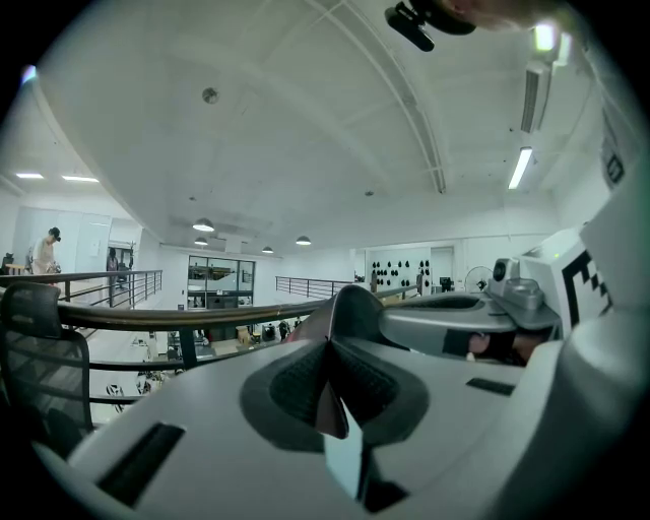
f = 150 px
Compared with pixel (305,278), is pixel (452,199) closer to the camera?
yes

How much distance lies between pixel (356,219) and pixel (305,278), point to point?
Measured point to point, pixel (356,219) and pixel (305,278) are 303cm apart.

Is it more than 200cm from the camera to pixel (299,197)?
yes

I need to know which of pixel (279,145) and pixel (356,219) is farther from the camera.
Between pixel (356,219) and pixel (279,145), the one that lies farther from the camera is pixel (356,219).

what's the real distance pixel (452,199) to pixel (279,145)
Pixel (452,199) and pixel (279,145) sit about 414cm from each other.

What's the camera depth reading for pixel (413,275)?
The camera's distance to pixel (413,275) comes out to 512cm.

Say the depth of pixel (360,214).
From the lens, pixel (360,214) is about 453cm away.

